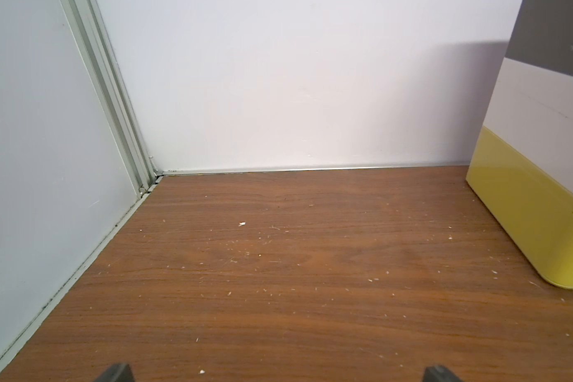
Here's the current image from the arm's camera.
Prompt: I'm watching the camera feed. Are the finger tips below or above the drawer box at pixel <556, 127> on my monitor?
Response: below

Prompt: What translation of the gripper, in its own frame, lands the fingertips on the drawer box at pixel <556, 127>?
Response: 23.2 cm to the right, then 4.2 cm up, then 17.9 cm forward

